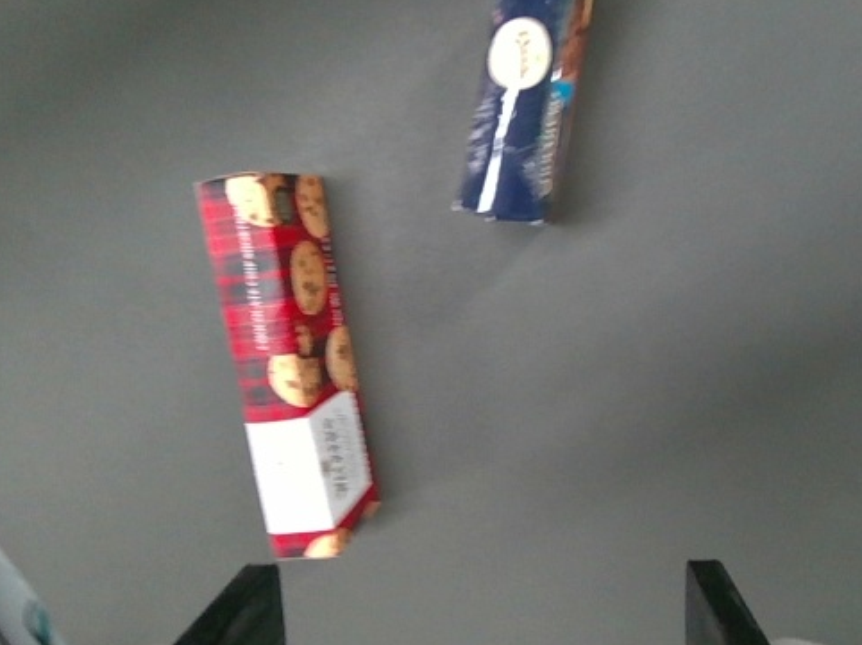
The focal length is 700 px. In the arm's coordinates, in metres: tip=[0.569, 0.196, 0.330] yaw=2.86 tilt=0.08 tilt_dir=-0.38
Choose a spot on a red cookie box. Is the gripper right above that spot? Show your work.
Red cookie box: pixel (263, 217)
Spot straight below the gripper: (545, 343)
Error right in the image ≈ -0.159 m
Error up in the image ≈ 0.087 m
Image right, in the arm's axes = (cos(yaw), sin(yaw)) = (cos(2.86), sin(2.86)) = (-0.961, 0.278)
Image up, in the arm's axes = (-sin(yaw), cos(yaw)) = (-0.278, -0.961)
Move = error right × image right + error up × image up = -0.159 × (-0.961, 0.278) + 0.087 × (-0.278, -0.961) = (0.129, -0.128) m
Goal = tip + move = (0.569, 0.196) + (0.129, -0.128) = (0.698, 0.068) m
Distance to move = √(0.129² + (-0.128)²) = 0.182 m
Lined up (within 0.02 m)? 0.182 ≥ 0.02, so no
